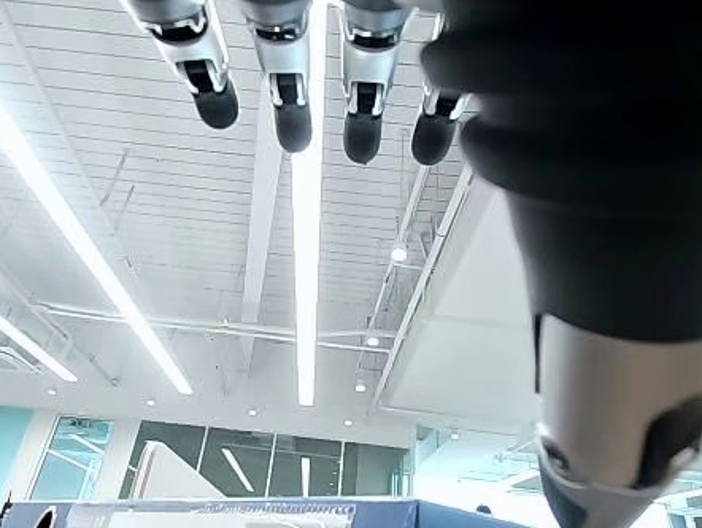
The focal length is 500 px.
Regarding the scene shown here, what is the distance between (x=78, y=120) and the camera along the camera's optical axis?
2427mm

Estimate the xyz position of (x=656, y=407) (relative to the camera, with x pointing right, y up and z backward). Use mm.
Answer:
(44, -21, -73)

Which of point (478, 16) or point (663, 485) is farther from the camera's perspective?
point (663, 485)

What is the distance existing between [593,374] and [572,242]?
0.074ft

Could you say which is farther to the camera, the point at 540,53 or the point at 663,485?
the point at 663,485

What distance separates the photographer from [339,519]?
0.382 feet

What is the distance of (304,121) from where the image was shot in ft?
0.632

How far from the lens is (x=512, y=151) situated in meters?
0.062

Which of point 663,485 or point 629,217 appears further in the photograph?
point 663,485

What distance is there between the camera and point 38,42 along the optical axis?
2.122 m

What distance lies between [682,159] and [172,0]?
8.4cm

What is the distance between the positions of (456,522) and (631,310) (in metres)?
0.068

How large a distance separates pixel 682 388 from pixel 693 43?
0.151 ft

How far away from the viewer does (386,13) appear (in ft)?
0.383

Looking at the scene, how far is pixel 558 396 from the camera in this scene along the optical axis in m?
0.082

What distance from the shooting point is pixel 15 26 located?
2065mm

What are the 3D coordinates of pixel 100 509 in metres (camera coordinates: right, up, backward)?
(-0.104, -0.102, -0.202)

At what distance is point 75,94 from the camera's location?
2.325 meters

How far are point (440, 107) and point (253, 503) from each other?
5.22 inches

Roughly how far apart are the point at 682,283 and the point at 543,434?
0.039m

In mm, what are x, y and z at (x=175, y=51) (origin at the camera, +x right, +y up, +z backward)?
(-45, 54, -128)
